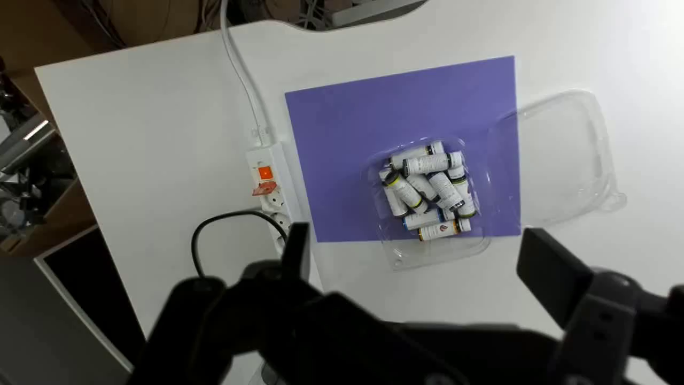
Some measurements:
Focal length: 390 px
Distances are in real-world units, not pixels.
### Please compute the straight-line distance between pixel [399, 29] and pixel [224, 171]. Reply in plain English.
Straight line: 371 millimeters.

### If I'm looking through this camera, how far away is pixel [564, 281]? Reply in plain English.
It's 130 millimeters away.

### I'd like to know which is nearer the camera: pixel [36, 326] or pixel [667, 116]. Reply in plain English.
Pixel [667, 116] is in front.

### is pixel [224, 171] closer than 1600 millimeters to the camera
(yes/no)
Yes.

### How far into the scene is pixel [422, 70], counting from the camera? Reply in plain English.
544 millimeters or so.

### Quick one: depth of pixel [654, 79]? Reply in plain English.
Depth: 482 millimeters.

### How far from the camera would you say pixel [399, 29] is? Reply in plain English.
Around 532 millimeters.

